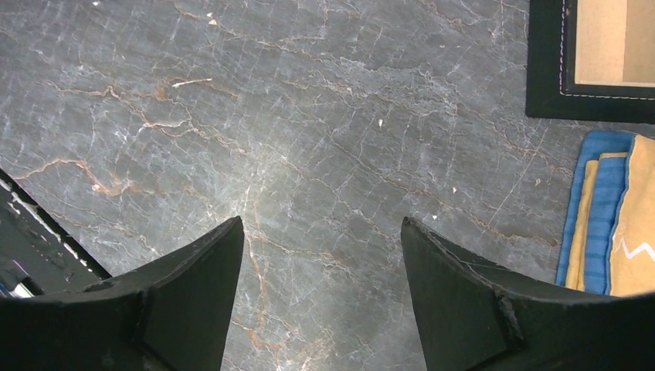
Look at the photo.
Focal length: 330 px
How far left or right of the fingertips is the fabric at pixel (610, 177)? (Unit: centimeters) Format: JSON Positive means right. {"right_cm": 18.2}
find the forward offset of the fabric at pixel (610, 177) from the fingertips along the gripper's axis
(Unit: centimeters) Format: JSON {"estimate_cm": 5.5}
